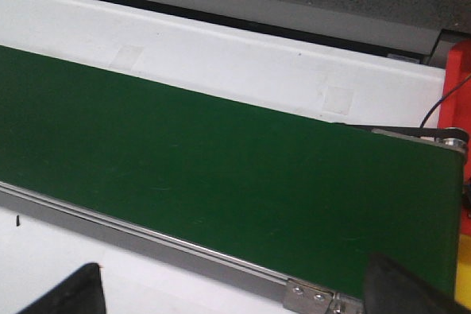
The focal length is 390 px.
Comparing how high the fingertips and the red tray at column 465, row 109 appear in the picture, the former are lower.
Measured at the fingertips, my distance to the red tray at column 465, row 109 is 0.427 metres.
